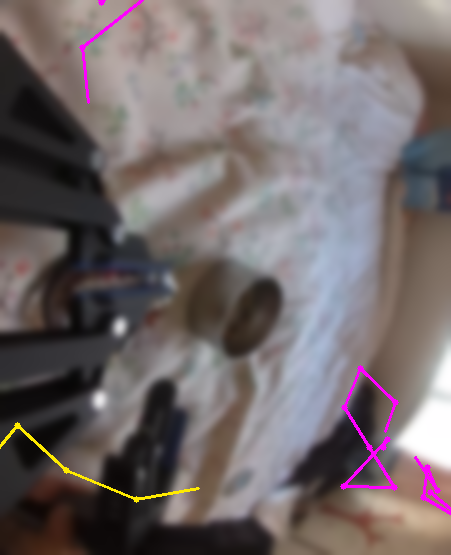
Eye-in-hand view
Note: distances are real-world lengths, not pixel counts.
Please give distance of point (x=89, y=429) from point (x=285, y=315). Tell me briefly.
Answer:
0.300 meters
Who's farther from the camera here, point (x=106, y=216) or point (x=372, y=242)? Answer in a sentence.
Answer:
That would be point (x=372, y=242).
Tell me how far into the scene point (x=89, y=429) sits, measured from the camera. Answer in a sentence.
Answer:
I'd say 0.155 meters.
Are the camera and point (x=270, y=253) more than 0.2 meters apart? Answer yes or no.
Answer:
Yes
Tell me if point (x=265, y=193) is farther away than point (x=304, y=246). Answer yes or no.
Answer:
No
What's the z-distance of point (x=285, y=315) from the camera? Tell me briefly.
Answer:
0.353 meters from the camera.
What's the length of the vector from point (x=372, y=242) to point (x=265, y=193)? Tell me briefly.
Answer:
Best guess: 0.557 meters.
